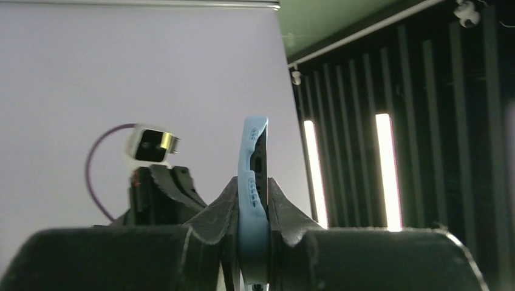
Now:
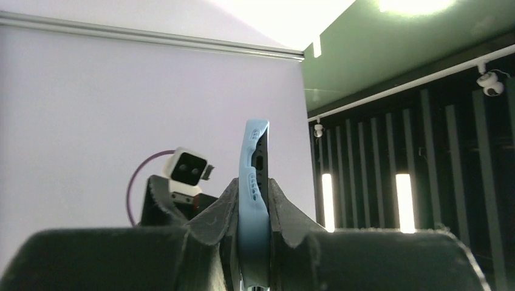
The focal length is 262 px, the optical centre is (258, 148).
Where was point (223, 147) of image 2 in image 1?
[207, 114]
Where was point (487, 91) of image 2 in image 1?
[464, 22]
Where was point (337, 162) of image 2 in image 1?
[317, 108]
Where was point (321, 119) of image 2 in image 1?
[298, 65]
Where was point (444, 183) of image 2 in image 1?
[420, 119]
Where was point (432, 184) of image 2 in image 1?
[409, 121]
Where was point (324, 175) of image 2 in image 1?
[305, 122]
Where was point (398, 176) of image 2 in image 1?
[377, 116]
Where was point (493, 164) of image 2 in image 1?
[466, 97]
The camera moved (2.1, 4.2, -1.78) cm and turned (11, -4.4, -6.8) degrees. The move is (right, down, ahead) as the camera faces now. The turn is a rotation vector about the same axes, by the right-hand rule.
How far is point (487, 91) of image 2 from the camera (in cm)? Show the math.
Match in image 1: (464, 22)
Lens distortion: small
With the camera's turn undone = (464, 22) rotated by (-11, 4.4, 6.8) degrees = (495, 99)
Disparity in x = 495 - 487 = 8 px, too small to triangulate
Depth by eye ≈ 137.5 cm
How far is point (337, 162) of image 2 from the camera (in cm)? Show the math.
Match in image 1: (317, 108)
Lens distortion: small
With the camera's turn undone = (317, 108) rotated by (-11, 4.4, 6.8) degrees = (339, 167)
Disparity in y = 167 - 162 = 5 px, too small to triangulate
Depth by eye ≈ 262.1 cm
